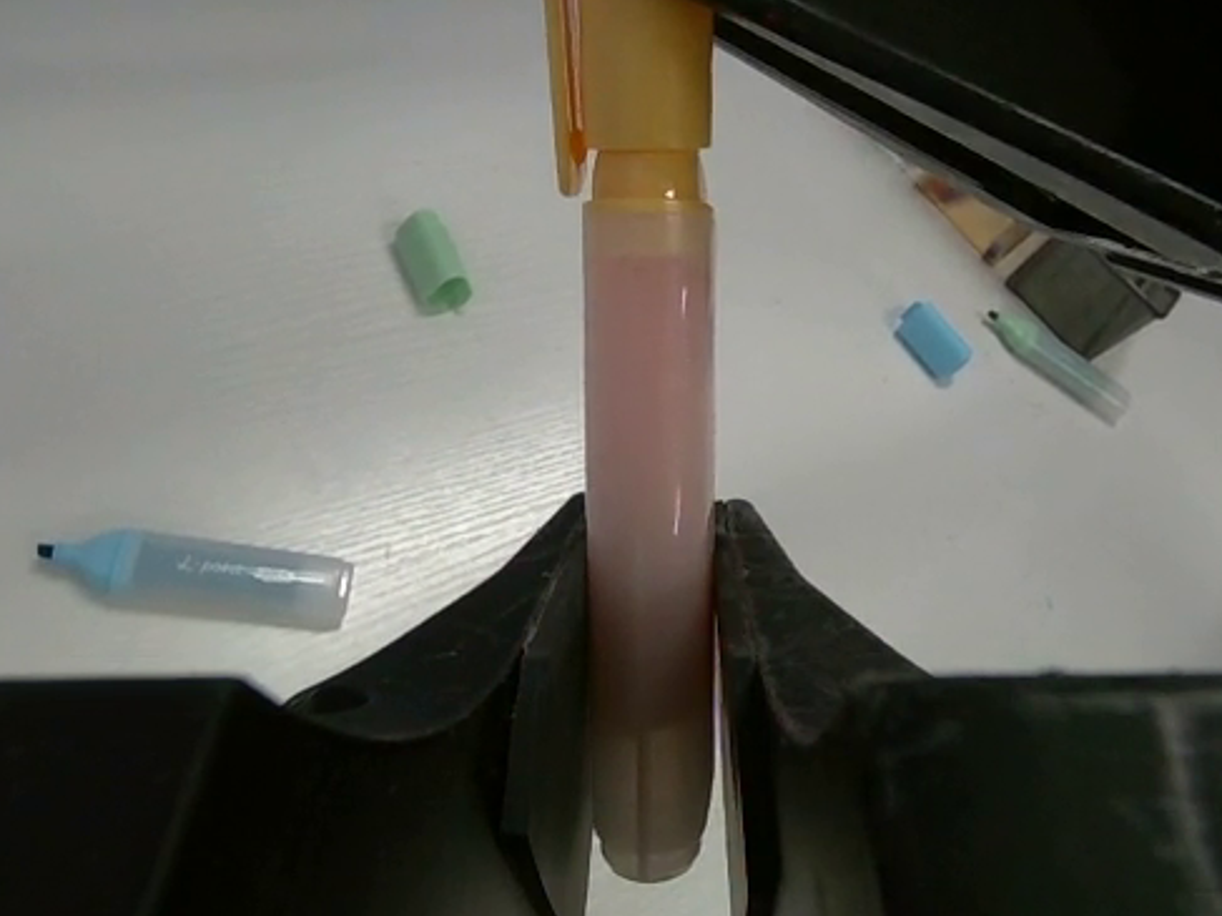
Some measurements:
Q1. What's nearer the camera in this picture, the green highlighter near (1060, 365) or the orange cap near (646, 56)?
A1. The orange cap

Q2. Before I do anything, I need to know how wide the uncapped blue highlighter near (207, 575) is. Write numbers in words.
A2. Twenty-eight millimetres

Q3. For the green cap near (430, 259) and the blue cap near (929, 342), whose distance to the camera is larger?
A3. The blue cap

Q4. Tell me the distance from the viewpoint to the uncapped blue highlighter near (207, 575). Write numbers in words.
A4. Three hundred thirty-nine millimetres

